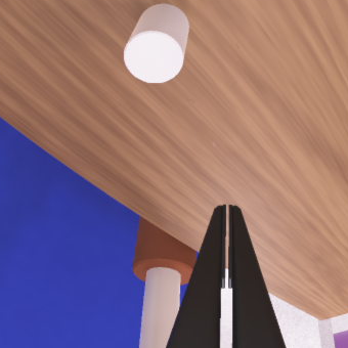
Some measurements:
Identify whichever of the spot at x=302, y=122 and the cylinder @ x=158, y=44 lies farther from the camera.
the spot at x=302, y=122
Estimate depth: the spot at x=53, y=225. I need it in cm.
67.6 cm
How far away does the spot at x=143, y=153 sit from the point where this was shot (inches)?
12.4 in
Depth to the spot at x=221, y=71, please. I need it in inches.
9.6 in
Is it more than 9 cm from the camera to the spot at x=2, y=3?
yes
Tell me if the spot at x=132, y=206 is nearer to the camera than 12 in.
no
